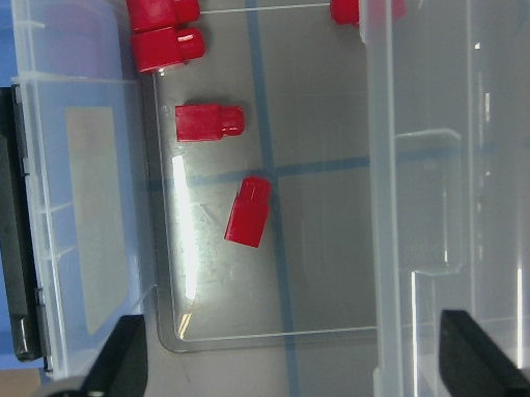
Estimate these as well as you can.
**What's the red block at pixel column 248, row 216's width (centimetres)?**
Probably around 2.9 centimetres.

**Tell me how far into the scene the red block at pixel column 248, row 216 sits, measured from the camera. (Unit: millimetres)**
It's 408 millimetres away.

